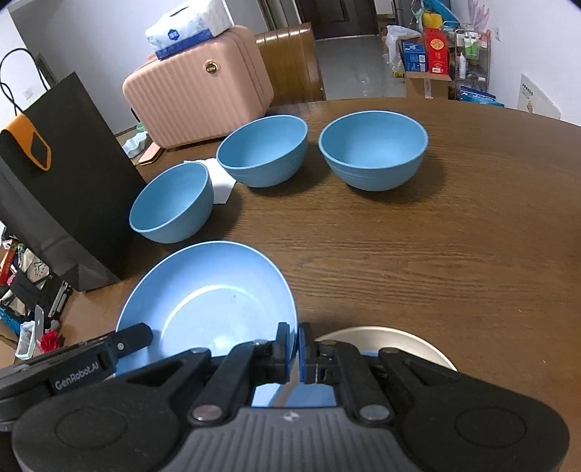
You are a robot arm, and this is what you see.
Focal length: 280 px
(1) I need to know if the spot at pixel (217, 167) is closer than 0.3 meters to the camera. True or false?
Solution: False
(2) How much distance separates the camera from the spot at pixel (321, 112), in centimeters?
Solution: 58.5 centimeters
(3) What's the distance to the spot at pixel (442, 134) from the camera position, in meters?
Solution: 0.443 meters
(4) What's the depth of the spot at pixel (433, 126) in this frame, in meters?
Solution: 0.463 meters
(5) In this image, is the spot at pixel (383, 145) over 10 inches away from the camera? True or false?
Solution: True
